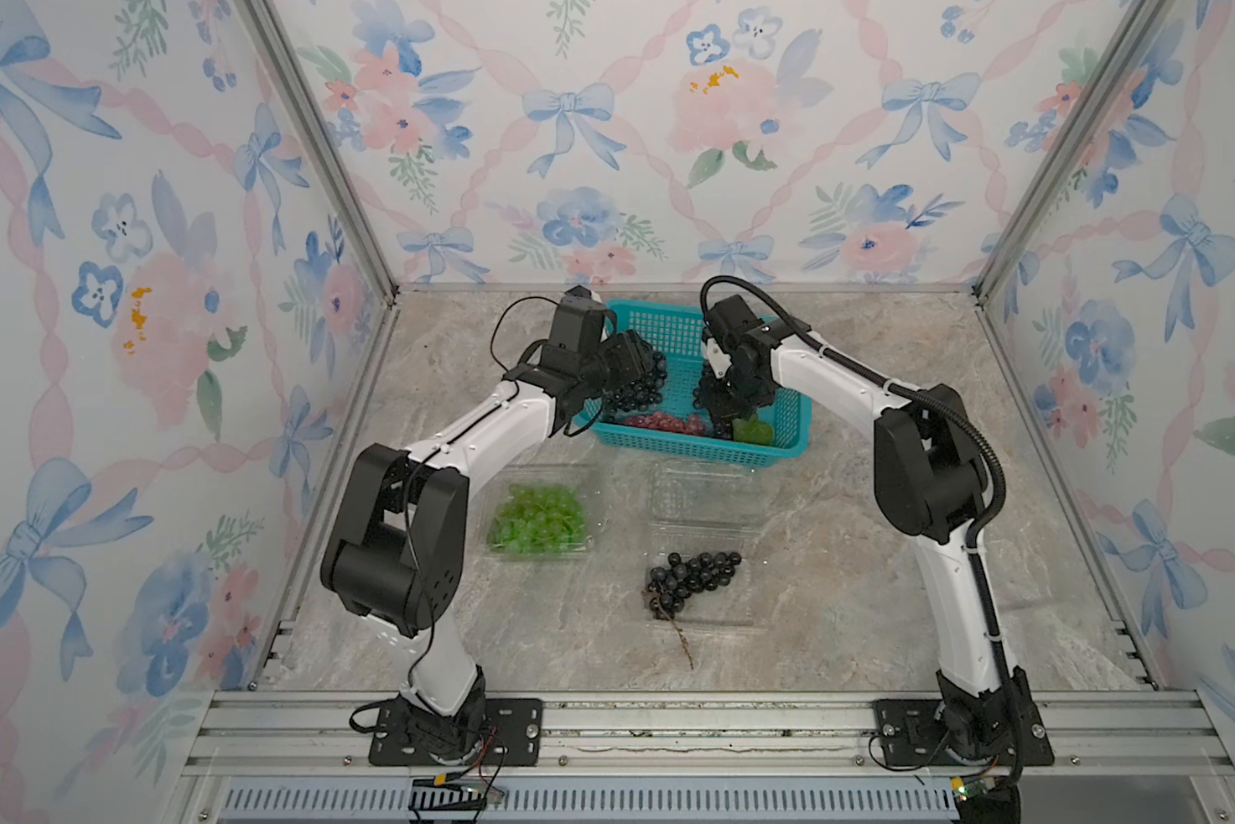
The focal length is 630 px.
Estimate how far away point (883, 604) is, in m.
0.858
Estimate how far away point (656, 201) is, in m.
1.116
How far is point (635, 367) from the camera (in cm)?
83.3
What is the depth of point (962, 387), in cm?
109.0
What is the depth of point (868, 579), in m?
0.881
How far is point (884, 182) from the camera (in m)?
1.086
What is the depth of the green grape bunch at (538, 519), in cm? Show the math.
Real size ≈ 9.7 cm
Endpoints: (538, 483), (538, 555)
Size in the image = 555 − 483 = 72 px
Depth = focal length × real size / size in the image = 630 × 9.7 / 72 = 84.9 cm
